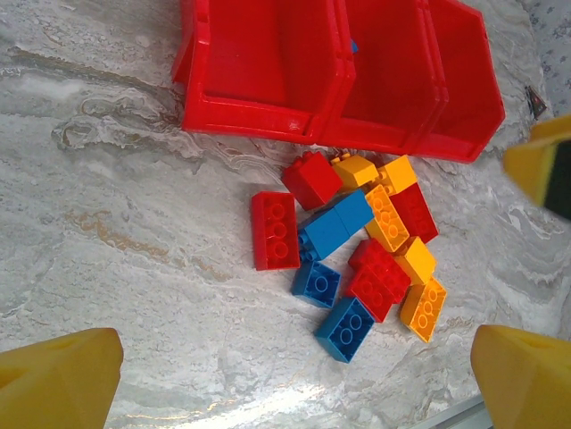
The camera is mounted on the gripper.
[request] Using the usual image convention with the origin at the top-left corner, which has a greater row index: the small blue lego at [353, 209] or the blue brick at [348, 323]?
[reply] the blue brick
[request] Printing this photo line by line beginning at the top, would the blue brick at [348, 323] start printing later than the small blue lego at [353, 209]?
[reply] yes
